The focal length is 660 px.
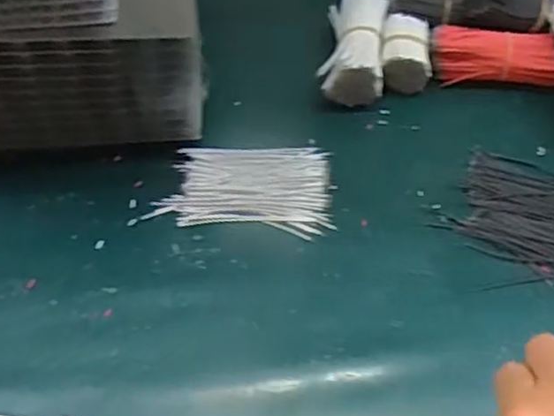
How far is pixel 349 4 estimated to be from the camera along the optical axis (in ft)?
1.557

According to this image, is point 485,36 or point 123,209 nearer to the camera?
point 123,209

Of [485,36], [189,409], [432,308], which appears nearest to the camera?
[189,409]

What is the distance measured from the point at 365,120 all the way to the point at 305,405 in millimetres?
204

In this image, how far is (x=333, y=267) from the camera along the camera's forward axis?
38.0cm

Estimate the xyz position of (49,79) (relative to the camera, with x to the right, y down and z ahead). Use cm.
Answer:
(-13.2, -7.4, 38.6)

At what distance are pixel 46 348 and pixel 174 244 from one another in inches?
3.50

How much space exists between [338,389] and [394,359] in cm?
3.4

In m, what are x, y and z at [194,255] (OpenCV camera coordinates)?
(-0.047, 0.027, 0.383)

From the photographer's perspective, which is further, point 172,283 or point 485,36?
point 485,36

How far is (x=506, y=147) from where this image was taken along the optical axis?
0.440 m

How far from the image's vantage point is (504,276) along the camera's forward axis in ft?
1.253

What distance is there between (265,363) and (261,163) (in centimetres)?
12.9

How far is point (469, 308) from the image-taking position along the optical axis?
36.9cm

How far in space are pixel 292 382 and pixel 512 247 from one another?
0.157 meters

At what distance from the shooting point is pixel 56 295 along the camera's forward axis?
1.185 feet

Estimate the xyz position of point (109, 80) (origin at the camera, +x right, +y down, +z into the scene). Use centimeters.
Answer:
(-9.7, -7.3, 38.3)

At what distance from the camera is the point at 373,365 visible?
344mm

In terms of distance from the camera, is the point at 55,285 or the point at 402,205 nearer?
the point at 55,285

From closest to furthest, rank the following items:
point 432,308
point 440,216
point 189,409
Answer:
point 189,409 → point 432,308 → point 440,216

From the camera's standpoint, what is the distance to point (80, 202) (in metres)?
0.394

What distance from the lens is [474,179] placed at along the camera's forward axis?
423 millimetres
